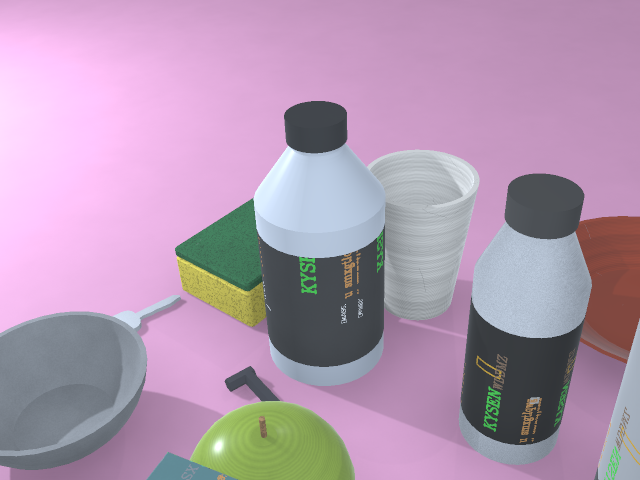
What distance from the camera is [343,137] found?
0.342m

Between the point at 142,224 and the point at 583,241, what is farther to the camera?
the point at 142,224

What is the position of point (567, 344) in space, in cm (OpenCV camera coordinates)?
(10.7, 4.5, 31.2)

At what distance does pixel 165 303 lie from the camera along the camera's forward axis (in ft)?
1.513

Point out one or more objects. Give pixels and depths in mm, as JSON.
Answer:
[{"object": "hex key", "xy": [252, 383], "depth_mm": 396}]

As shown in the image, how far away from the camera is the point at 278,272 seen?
14.39 inches

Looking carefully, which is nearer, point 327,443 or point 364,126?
point 327,443

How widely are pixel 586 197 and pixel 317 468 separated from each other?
1.166 ft

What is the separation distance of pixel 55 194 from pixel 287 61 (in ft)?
1.062

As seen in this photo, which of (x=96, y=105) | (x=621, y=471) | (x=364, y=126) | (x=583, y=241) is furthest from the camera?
(x=96, y=105)

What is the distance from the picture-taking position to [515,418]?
1.099 ft

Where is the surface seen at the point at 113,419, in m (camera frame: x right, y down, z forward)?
(-0.098, 0.085, 0.341)

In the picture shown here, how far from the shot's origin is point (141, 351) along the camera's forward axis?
377 mm

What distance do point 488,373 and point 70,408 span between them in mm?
223

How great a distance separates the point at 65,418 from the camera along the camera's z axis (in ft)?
1.262

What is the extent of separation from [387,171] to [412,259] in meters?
0.060

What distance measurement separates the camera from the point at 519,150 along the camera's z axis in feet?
2.011

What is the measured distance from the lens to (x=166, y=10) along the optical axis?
3.182ft
